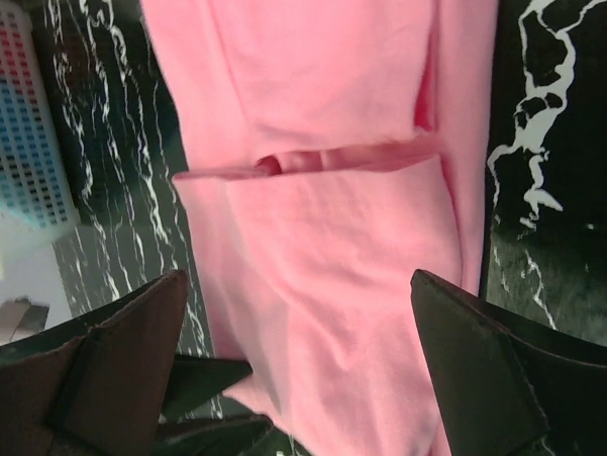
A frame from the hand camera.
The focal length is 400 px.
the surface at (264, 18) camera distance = 21.3 cm.
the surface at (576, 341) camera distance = 8.2 cm.
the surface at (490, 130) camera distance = 15.9 cm.
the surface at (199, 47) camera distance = 25.5 cm.
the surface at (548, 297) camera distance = 15.9 cm.
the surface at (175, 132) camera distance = 31.5 cm.
